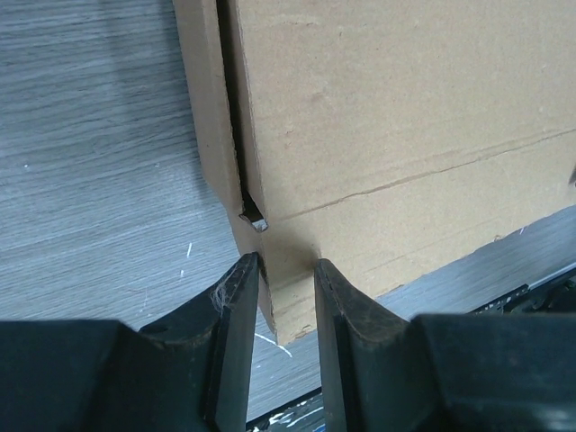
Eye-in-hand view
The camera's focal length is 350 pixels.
**Question:** Find out if the spot at pixel 425,41 is farther than 2 inches from the camera
Return a boolean.
**Answer:** True

**Question:** Say which is nearer to the lens: the spot at pixel 385,21 or the spot at pixel 46,138.
**Answer:** The spot at pixel 385,21.

**Question:** is the spot at pixel 151,127 further away than 3.6 inches from cam
Return a boolean.
**Answer:** True

**Question:** I want to know how far the spot at pixel 46,138 is from the spot at pixel 385,21. Round it.
**Answer:** Approximately 6 inches.

**Question:** what is distance of the spot at pixel 269,81 to the camera
Round it.
**Answer:** Approximately 5 inches.

**Question:** What's nearer the camera in this picture, the spot at pixel 358,158 or the spot at pixel 472,322?
**Answer:** The spot at pixel 472,322.

